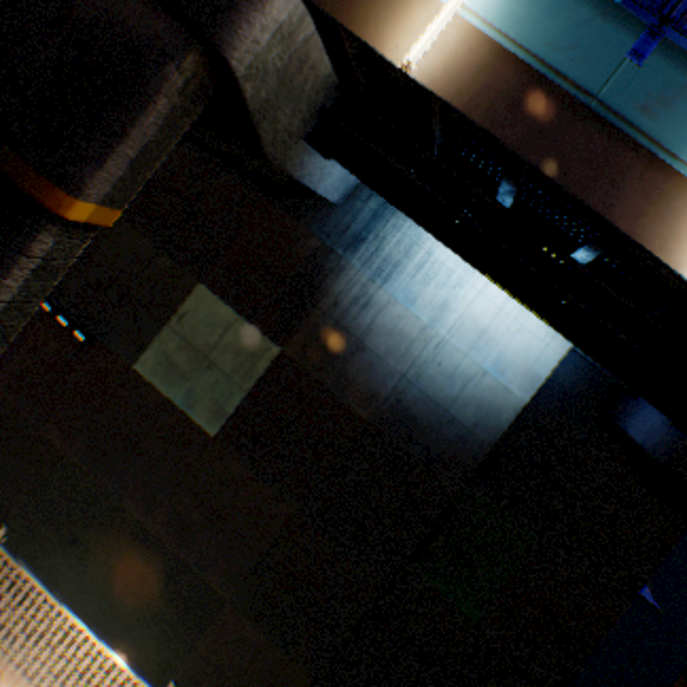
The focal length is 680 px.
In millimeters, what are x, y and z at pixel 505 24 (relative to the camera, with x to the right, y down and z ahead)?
(2278, -4490, 8785)

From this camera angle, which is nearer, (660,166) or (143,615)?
(660,166)

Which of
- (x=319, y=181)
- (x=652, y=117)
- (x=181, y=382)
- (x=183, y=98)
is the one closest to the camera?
(x=652, y=117)

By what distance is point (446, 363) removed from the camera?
1811cm

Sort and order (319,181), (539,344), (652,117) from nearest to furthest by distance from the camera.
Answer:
(652,117), (319,181), (539,344)

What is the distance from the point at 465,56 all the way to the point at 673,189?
342cm

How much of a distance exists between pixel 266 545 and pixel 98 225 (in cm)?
1146

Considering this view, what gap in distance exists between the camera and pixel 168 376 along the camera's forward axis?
778 inches

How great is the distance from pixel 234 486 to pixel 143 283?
614 centimetres

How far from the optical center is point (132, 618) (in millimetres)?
20371

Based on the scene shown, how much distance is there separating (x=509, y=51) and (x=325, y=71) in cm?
390

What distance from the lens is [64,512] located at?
67.7ft

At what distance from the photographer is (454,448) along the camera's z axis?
717 inches

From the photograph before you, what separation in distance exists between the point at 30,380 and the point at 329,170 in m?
10.9

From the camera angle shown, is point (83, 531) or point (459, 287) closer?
point (459, 287)

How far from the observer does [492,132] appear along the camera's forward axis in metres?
8.96

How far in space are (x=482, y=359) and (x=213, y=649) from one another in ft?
34.4

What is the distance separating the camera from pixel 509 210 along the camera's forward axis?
11977mm

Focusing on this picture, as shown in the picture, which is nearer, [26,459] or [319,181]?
[319,181]

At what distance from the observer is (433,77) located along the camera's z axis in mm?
9089

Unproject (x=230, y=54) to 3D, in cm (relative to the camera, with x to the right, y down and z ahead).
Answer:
(-155, -402, 909)

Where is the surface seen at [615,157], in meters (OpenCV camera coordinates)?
(3.73, -2.54, 8.64)

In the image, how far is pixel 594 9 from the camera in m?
8.51
